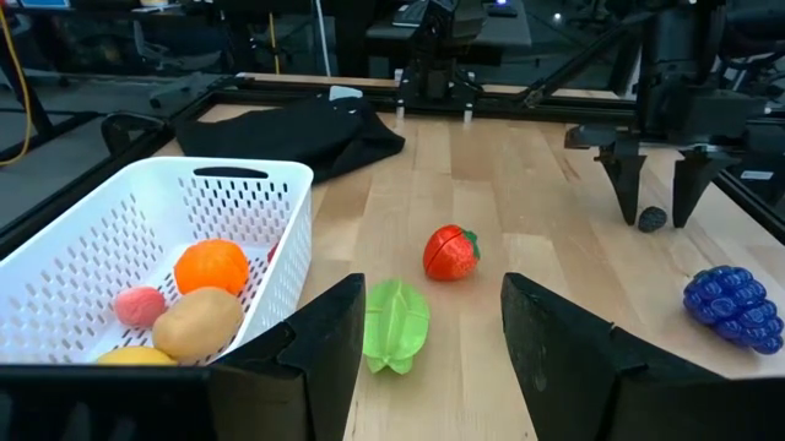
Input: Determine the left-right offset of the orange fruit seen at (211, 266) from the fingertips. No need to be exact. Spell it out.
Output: one hundred forty-five millimetres left
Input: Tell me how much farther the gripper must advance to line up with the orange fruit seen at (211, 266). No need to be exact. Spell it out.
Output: one hundred sixty-four millimetres
